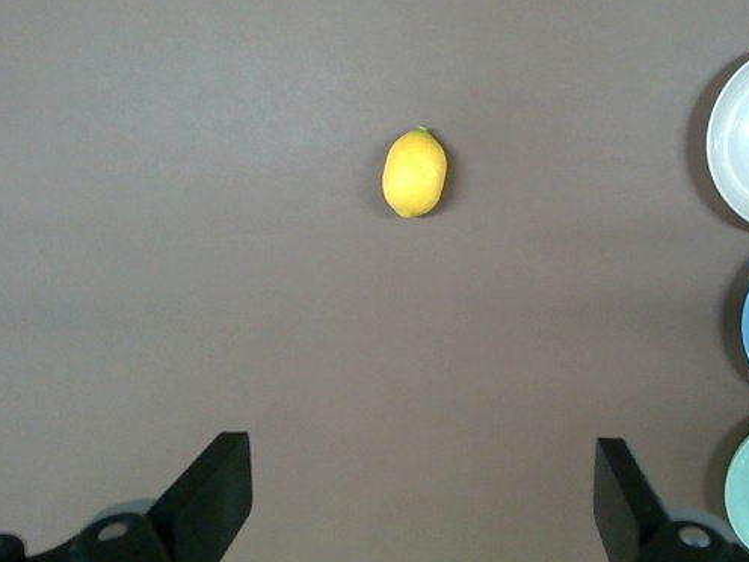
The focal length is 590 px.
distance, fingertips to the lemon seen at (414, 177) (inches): 17.0
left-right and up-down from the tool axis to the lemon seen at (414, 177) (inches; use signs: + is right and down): [-1.4, -3.6]
